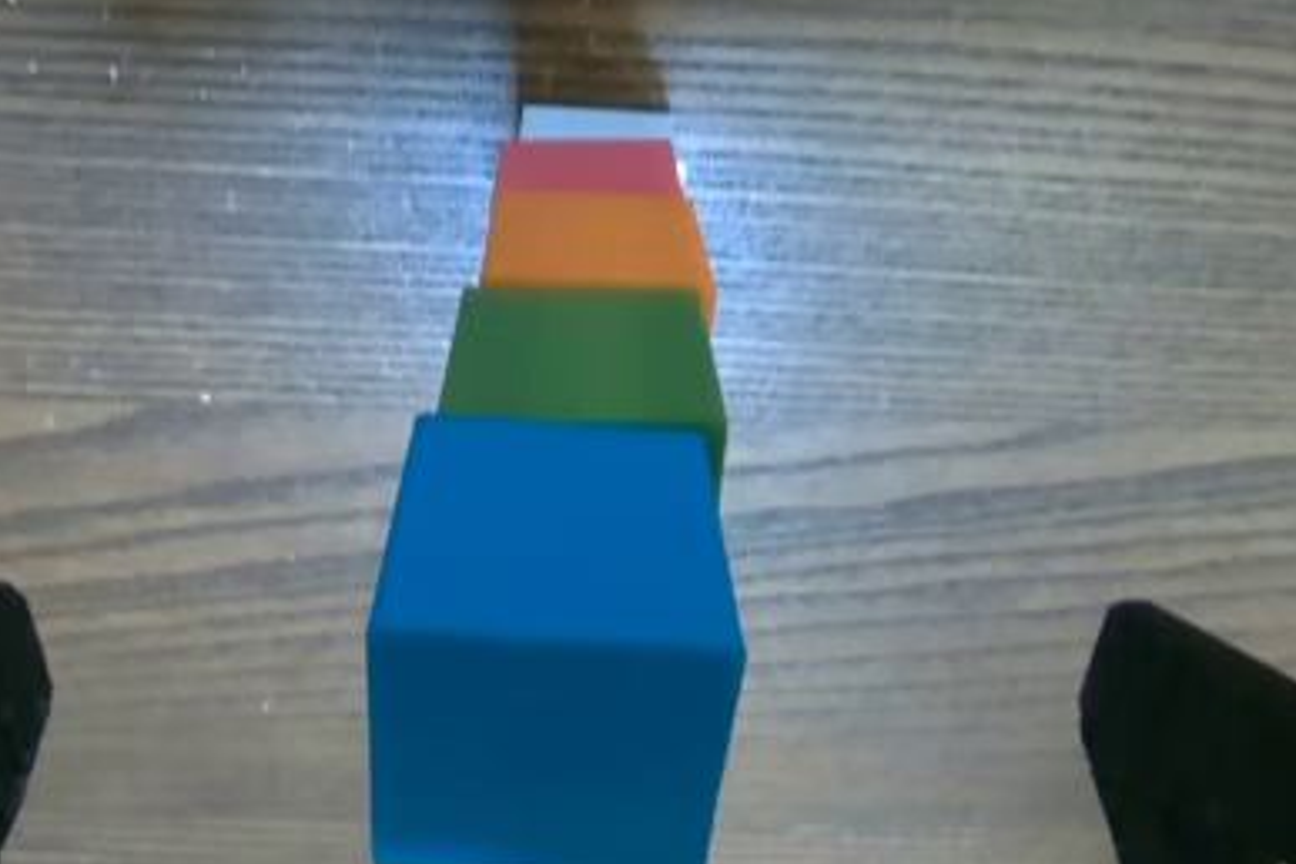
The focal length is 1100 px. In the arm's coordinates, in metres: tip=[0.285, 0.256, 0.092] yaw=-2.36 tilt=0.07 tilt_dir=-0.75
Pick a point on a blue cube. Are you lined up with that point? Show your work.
Blue cube: at (560, 637)
Where the gripper would land: (561, 649)
Offset right in the picture ≈ 0.001 m
Offset up in the picture ≈ 0.011 m
Picture right, in the arm's axes = (cos(yaw), sin(yaw)) = (cos(-2.36), sin(-2.36)) = (-0.710, -0.704)
Picture up, in the arm's axes = (-sin(yaw), cos(yaw)) = (0.704, -0.710)
Move = offset right * picture right + offset up * picture up = 0.001 * (-0.710, -0.704) + 0.011 * (0.704, -0.710) = (0.007, -0.009) m
New position = tip + move = (0.285, 0.256) + (0.007, -0.009) = (0.292, 0.247) m
Distance to move = sqrt(0.007^2 + (-0.009)^2) = 0.011 m
Lined up (within 0.02 m)? 0.011 < 0.02, so yes
